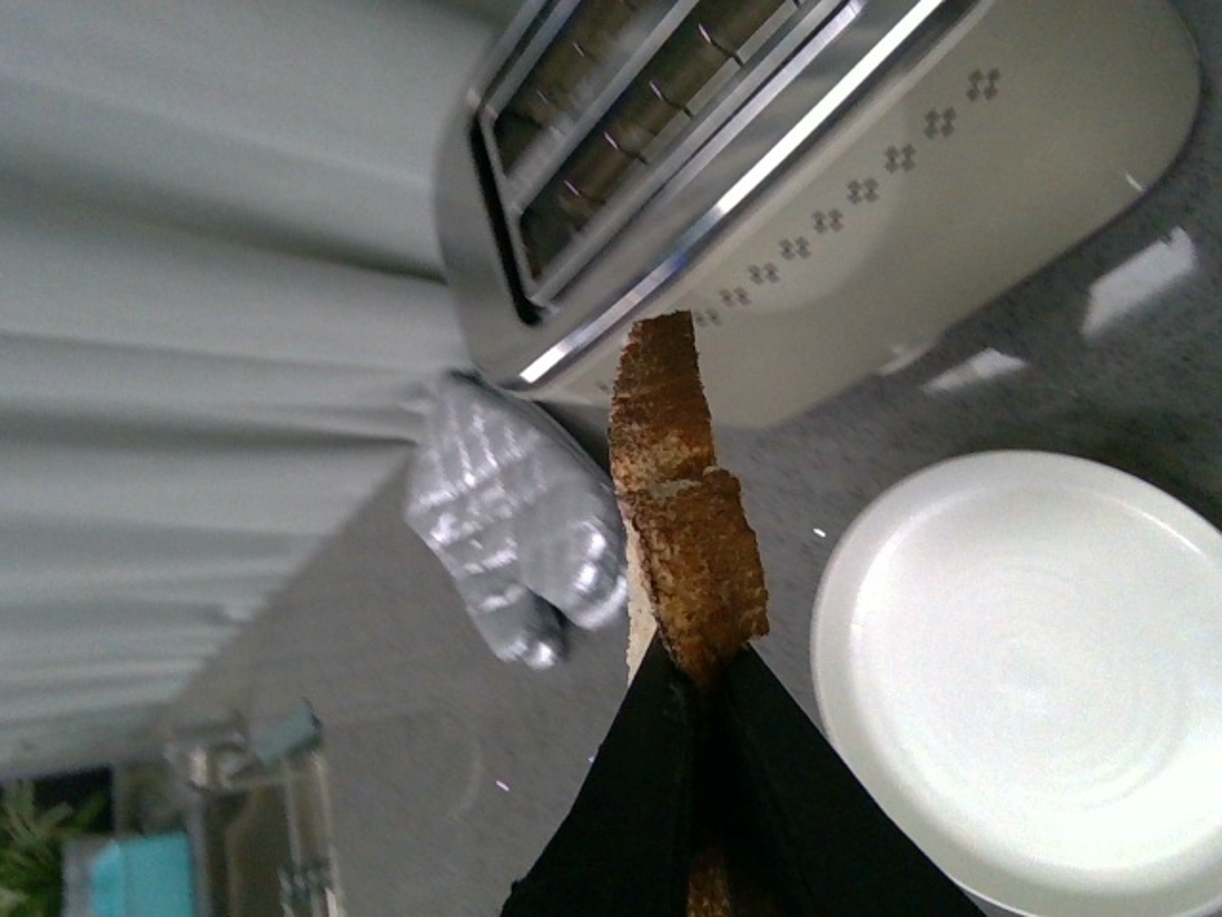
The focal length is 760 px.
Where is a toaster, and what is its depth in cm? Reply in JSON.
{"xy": [825, 176], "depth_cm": 20.8}
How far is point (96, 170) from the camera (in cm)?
40.9
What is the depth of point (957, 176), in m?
0.226
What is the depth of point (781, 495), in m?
0.412
